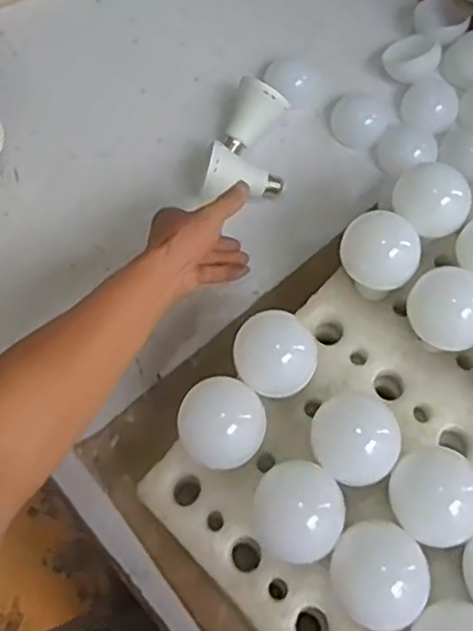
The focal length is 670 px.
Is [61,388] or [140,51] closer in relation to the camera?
[61,388]

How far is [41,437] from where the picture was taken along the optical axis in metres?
0.429

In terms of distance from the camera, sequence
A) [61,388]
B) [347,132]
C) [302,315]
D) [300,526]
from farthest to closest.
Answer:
[347,132] > [302,315] > [300,526] > [61,388]

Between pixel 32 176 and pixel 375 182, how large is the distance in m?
0.391

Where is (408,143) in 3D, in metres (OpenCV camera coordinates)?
(0.191, -0.191, 0.719)

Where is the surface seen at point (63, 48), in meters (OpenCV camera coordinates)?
(-0.220, -0.339, 0.804)

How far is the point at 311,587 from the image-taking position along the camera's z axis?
0.562 meters

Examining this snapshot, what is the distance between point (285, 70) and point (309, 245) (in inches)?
8.47

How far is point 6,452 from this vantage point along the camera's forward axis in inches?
16.23

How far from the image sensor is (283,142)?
0.741m

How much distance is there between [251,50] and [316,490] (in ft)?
1.729

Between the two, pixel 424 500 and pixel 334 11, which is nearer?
pixel 424 500

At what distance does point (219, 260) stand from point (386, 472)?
0.796 ft

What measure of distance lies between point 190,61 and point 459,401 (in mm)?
496

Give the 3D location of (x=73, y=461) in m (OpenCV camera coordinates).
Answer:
(-0.153, 0.132, 0.665)

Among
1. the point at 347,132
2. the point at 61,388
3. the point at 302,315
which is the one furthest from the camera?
the point at 347,132

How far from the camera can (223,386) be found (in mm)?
530

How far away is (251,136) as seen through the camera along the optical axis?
729 millimetres

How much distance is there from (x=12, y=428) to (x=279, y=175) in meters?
0.426

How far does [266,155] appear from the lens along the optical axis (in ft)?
2.418

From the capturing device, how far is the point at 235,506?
588mm

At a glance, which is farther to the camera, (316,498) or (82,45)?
(82,45)

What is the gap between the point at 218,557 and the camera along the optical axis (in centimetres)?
56.8
